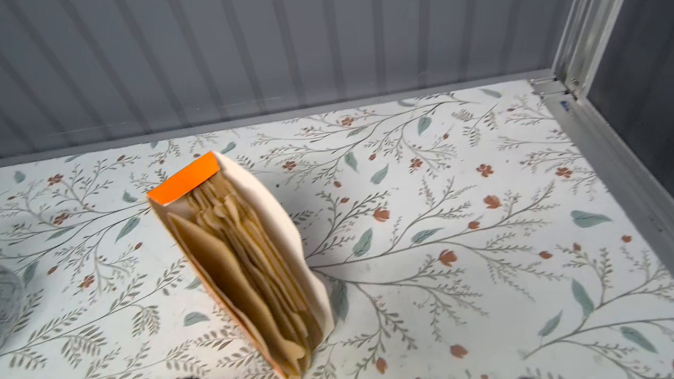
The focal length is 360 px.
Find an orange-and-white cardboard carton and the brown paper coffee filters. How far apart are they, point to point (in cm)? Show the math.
Orange-and-white cardboard carton: pixel (279, 218), depth ≈ 25.0 cm
Brown paper coffee filters: pixel (250, 264), depth ≈ 24.1 cm
Difference across the image ≈ 3.3 cm
Depth difference = 25.0 − 24.1 = 0.9 cm
Total distance = √(difference across the image² + depth difference²) = √(3.3² + 0.9²) = 3.4 cm
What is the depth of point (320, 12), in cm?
42.2
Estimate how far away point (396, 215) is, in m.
0.346
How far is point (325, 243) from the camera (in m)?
0.336
